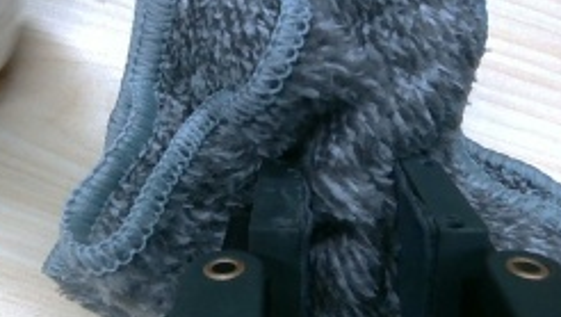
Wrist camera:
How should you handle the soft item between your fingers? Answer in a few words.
Pinch it firmly, lift slowly.
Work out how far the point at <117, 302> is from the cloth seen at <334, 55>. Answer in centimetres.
7.1
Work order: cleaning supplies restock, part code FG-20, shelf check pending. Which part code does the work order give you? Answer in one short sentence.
The part code is FG-20.
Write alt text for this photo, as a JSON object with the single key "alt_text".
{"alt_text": "A fluffy grey cloth with stitched edging between two black gripper fingers, above a light wood-grain surface."}
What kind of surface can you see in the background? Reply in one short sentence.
It is a pale surface with a wood-grain look.
